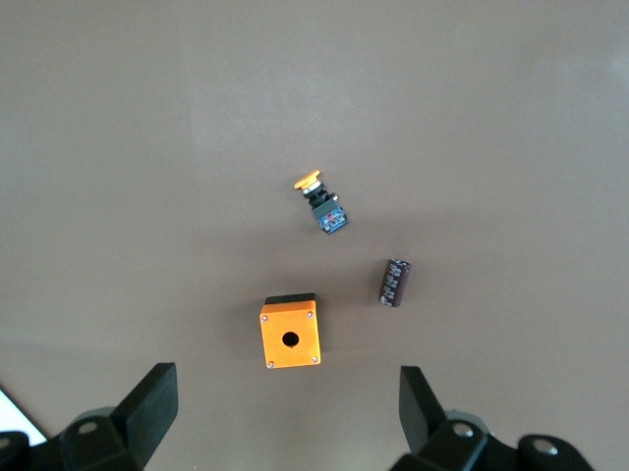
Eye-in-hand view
- Depth to the orange box located at (291, 331), please. Use inches. Digits only.
= 19.2
- Find the true width of the dark cylinder located at (396, 283). Use inches. Digits only.
= 1.3
- Work out how far the orange button located at (320, 200) is from the camera's viewpoint. Use inches. Digits only.
= 19.2
